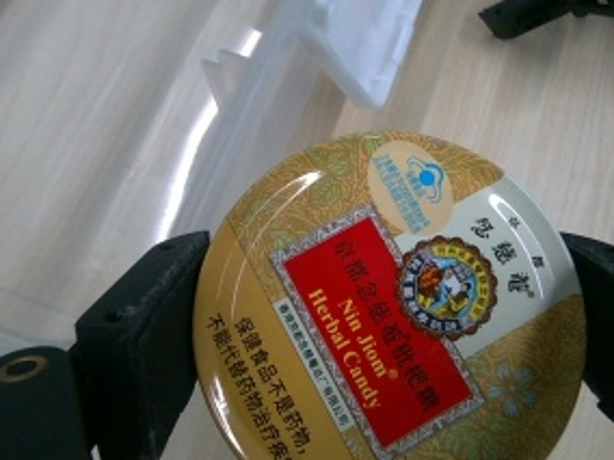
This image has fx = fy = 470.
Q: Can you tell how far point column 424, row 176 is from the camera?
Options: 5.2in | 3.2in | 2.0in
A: 3.2in
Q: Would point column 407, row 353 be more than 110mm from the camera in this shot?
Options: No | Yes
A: No
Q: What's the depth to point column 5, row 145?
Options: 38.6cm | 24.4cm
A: 24.4cm
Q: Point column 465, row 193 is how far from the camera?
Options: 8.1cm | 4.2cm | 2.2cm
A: 8.1cm
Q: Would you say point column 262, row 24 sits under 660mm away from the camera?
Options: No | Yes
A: Yes
